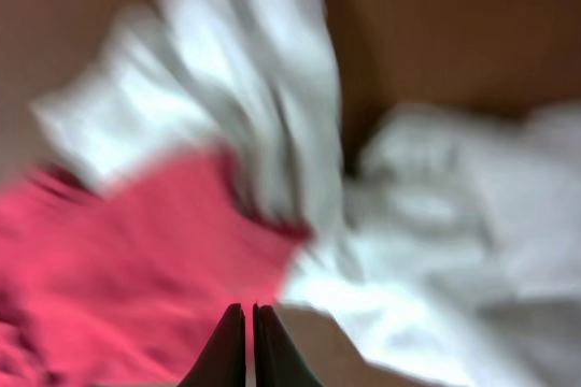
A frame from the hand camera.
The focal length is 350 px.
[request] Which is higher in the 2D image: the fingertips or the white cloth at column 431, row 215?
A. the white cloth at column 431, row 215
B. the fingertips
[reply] A
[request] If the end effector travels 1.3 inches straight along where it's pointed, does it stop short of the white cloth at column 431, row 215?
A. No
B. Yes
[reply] B
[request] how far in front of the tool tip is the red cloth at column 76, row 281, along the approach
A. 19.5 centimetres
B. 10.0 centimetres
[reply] B
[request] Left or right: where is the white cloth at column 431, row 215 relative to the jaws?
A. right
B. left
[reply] A
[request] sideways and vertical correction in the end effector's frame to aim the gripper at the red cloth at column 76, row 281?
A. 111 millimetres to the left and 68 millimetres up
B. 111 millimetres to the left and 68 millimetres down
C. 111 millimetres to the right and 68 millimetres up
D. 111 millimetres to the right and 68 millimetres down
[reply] B
